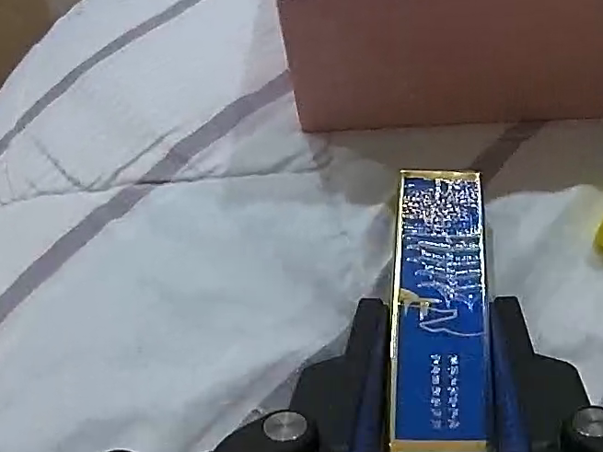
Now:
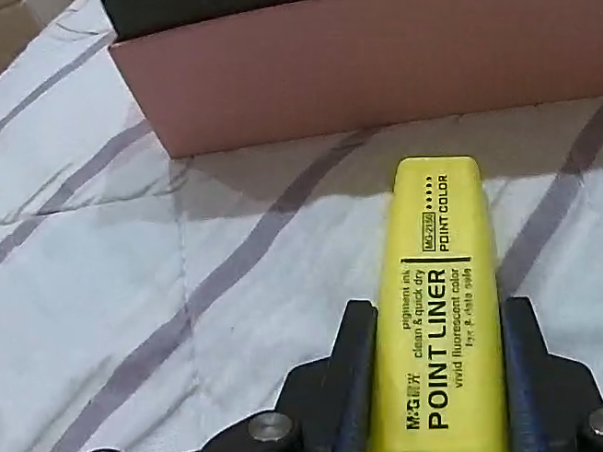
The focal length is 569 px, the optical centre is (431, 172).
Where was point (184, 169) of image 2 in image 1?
[326, 145]
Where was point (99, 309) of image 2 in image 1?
[245, 298]
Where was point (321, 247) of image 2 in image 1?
[505, 239]
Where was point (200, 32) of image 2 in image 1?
[394, 1]
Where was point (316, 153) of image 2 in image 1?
[483, 142]
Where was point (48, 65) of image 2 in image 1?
[127, 16]
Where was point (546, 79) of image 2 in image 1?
out of view
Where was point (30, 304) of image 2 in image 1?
[143, 288]
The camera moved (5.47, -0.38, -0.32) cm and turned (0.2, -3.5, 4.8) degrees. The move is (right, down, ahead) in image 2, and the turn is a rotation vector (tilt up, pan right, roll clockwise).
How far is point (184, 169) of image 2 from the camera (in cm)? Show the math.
Match in image 1: (326, 145)
Lens distortion: too large to triangulate
Depth ~ 15.9 cm
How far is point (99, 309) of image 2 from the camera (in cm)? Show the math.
Match in image 1: (245, 298)
Lens distortion: too large to triangulate
Depth ~ 12.8 cm
